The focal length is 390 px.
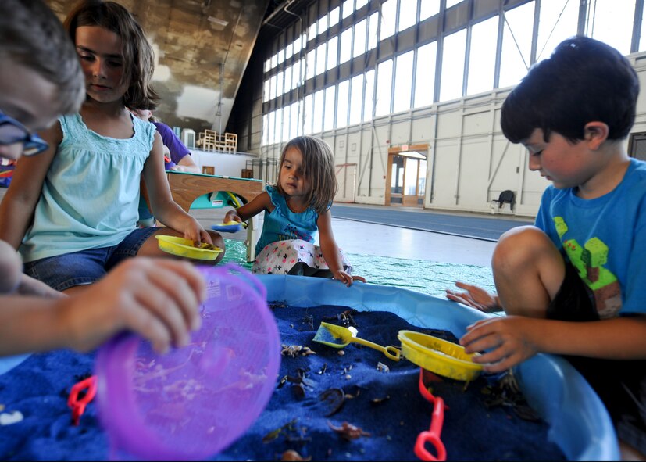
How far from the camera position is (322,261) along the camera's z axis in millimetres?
1649

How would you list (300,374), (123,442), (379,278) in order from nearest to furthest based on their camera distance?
1. (123,442)
2. (300,374)
3. (379,278)

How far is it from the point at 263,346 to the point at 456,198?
7574 millimetres

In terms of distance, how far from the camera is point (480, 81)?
700 cm

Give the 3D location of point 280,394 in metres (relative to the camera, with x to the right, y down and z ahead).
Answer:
(-0.08, 0.29, 0.70)

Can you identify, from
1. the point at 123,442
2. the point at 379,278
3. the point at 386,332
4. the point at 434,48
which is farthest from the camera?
the point at 434,48

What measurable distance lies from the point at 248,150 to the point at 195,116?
7.70 feet

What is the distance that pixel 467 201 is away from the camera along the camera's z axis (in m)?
7.47

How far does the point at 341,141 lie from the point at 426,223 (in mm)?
5855

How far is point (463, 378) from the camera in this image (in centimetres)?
71

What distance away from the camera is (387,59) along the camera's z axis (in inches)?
342

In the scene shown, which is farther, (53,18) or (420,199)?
(420,199)

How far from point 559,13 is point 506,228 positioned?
378 cm

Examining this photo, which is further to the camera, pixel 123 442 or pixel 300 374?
pixel 300 374

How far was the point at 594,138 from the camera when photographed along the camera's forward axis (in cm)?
70

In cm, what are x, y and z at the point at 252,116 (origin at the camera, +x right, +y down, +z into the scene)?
(-260, -425, 1439)

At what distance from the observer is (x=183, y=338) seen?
1.06 feet

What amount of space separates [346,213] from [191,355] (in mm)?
5787

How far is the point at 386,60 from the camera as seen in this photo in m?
8.74

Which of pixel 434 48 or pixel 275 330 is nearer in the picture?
pixel 275 330

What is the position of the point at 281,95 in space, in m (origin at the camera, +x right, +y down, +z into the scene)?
(-1.34, -4.38, 12.62)

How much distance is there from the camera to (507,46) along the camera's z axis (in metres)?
6.45

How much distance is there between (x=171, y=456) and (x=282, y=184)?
4.25 ft
